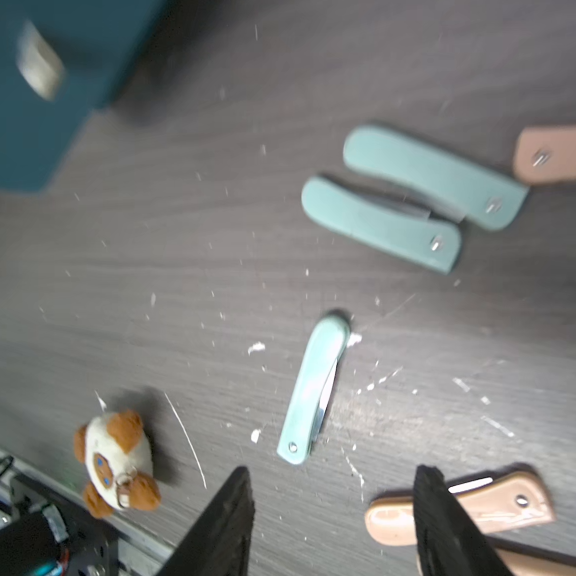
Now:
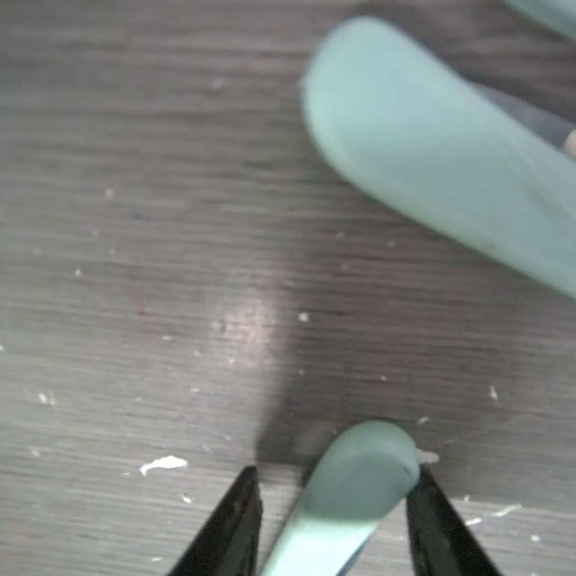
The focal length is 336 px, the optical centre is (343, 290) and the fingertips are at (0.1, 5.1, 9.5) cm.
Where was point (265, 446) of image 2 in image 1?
[293, 334]
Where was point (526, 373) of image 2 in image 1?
[388, 289]
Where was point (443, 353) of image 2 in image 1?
[355, 284]
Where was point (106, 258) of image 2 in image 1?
[250, 257]
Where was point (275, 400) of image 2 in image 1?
[297, 310]
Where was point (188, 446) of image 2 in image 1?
[266, 336]
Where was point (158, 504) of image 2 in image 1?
[251, 372]
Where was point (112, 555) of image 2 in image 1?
[229, 407]
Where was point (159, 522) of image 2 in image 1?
[250, 383]
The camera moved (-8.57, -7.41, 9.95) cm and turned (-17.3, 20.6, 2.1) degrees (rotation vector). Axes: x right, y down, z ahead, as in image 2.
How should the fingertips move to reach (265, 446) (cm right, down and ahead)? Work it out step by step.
In image 1: (293, 334)
Lens distortion: small
With the camera's turn undone = (293, 334) rotated by (17.3, -20.6, -2.1) degrees = (155, 234)
Parallax in y = 234 - 446 = -212 px
Pixels from centre = 234 - 290 = -56 px
Depth = (focal length * move down - pixels from centre * move ahead) / parallax = (336 * (-7.41) - (-56) * 9.95) / (-212) = (-2489.76 - (-557.2)) / (-212) = -1932.56 / (-212) = 9.1 cm
Right of the camera ~ -2.1 cm
Down from the camera ~ 3.9 cm
Offset = (right, down, depth) - fingertips = (-2.1, 3.9, 9.1) - (0.1, 5.1, 9.5) = (-2.2, -1.2, -0.4) cm
If I closed now, would that point be between the fingertips? maybe
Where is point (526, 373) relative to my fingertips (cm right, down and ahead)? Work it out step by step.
In image 1: (388, 289)
Lens distortion: small
With the camera's turn undone = (388, 289) rotated by (17.3, -20.6, -2.1) degrees = (262, 183)
Parallax in x = 262 - 526 = -264 px
Pixels from centre = 262 - 343 = -81 px
Depth = (focal length * move right - pixels from centre * move ahead) / parallax = (336 * (-8.57) - (-81) * 9.95) / (-264) = (-2879.52 - (-805.95)) / (-264) = -2073.57 / (-264) = 7.9 cm
Right of the camera = (x - centre x) * depth / focal length = (526 - 343) * 7.9 / 336 = 4.3 cm
Down from the camera = (y - centre y) * depth / focal length = (373 - 290) * 7.9 / 336 = 2.0 cm
Offset = (right, down, depth) - fingertips = (4.3, 2.0, 7.9) - (0.1, 5.1, 9.5) = (4.2, -3.1, -1.6) cm
If I closed now, would that point be between the fingertips? no
